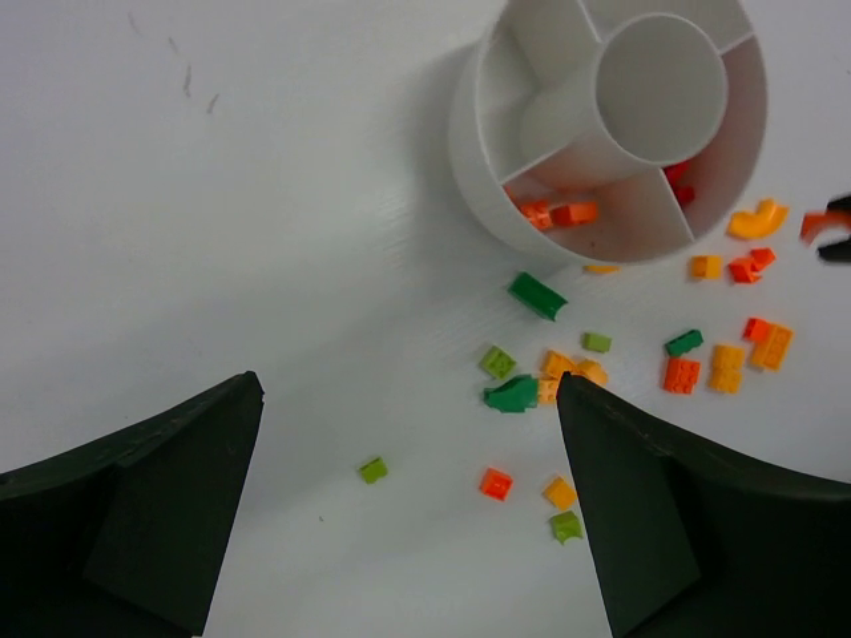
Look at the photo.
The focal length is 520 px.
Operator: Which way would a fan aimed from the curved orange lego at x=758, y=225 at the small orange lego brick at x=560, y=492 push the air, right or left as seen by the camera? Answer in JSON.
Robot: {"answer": "left"}
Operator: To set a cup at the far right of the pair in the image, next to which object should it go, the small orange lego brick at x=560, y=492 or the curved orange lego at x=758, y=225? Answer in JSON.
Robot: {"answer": "the curved orange lego"}
